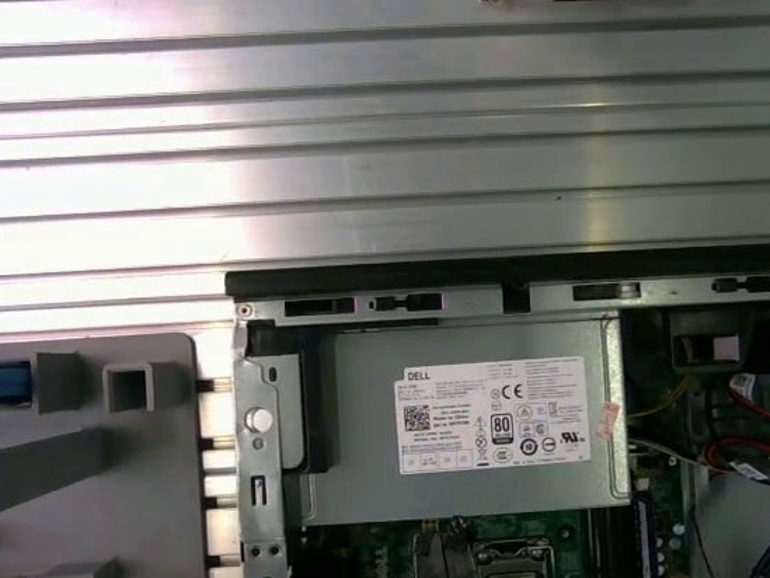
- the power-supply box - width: 7.7 centimetres.
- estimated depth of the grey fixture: 36.5 centimetres.
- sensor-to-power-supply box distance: 22.2 centimetres.
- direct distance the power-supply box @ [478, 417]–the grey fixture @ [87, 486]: 28.9 centimetres.
